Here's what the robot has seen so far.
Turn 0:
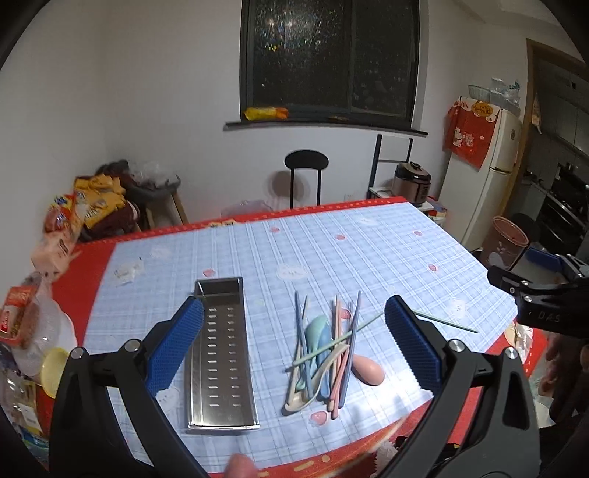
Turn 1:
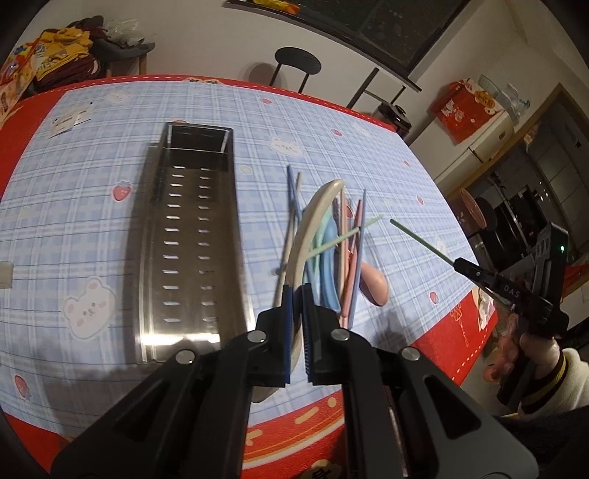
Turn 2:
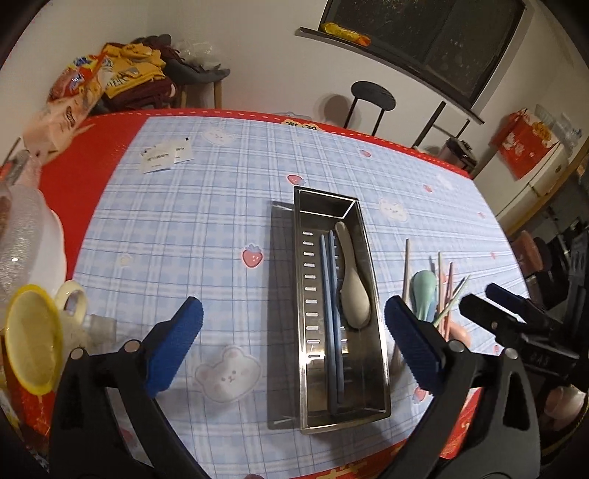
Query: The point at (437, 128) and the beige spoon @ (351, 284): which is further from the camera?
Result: the point at (437, 128)
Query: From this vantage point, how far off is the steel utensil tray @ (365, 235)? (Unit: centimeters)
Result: 28.2 cm
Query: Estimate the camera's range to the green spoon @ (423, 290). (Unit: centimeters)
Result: 28.7 cm
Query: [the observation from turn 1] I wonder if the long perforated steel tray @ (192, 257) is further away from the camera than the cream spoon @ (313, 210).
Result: yes
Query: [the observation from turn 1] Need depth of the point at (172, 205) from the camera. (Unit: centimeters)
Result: 23.2 cm
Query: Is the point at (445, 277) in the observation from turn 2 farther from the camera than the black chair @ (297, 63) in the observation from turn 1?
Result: no
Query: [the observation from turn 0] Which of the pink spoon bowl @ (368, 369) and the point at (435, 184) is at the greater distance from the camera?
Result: the point at (435, 184)
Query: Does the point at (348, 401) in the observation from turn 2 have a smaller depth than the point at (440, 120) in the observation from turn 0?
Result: yes
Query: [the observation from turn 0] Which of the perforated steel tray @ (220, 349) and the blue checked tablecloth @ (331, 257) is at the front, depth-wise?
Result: the perforated steel tray
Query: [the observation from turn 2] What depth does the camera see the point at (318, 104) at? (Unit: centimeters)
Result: 114.3 cm
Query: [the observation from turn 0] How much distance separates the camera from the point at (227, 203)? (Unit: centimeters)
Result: 141.0 cm
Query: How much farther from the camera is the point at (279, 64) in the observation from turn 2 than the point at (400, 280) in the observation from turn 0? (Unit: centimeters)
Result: 42.3 cm
